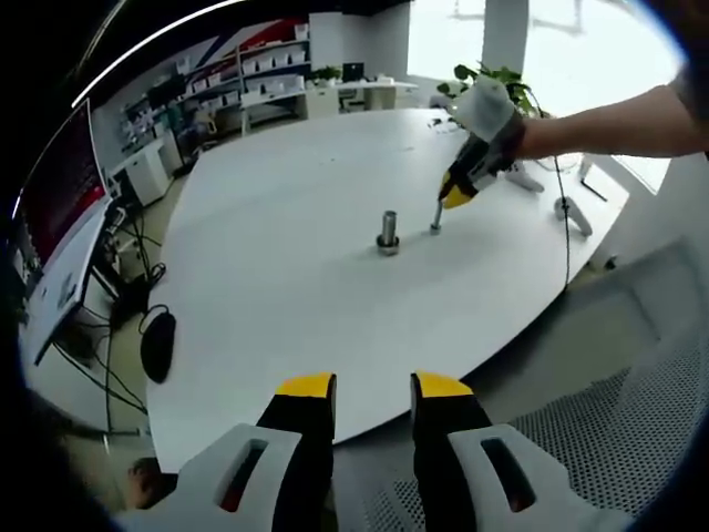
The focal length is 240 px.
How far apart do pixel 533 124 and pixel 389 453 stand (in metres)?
0.417

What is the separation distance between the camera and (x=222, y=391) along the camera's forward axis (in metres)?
0.218

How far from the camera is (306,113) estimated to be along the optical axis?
257.6 cm

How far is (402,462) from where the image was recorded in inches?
7.06

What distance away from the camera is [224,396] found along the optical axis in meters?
0.215

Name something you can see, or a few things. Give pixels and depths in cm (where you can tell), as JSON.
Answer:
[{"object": "monitor", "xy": [60, 212]}, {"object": "mesh chair", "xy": [620, 432]}, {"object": "short threaded stud", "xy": [387, 228], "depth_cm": 32.9}, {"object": "cable", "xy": [566, 213]}, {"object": "white table", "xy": [277, 288], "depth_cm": 31.9}, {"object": "black mouse", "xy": [157, 343]}]

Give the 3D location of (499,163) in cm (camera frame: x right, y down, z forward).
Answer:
(16.6, -13.6, 24.4)

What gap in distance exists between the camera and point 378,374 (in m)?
0.245

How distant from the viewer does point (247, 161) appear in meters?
0.644

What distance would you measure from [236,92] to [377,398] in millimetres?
5648

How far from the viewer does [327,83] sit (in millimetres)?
2514

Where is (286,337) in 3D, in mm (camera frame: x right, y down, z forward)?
(-103, 83, 272)

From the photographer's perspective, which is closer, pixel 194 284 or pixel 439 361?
pixel 439 361

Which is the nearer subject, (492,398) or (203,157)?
(492,398)

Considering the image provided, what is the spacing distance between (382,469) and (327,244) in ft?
1.072

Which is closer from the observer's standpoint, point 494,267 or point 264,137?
point 494,267

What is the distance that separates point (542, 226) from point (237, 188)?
2.472ft

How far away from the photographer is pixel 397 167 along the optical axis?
56.0cm
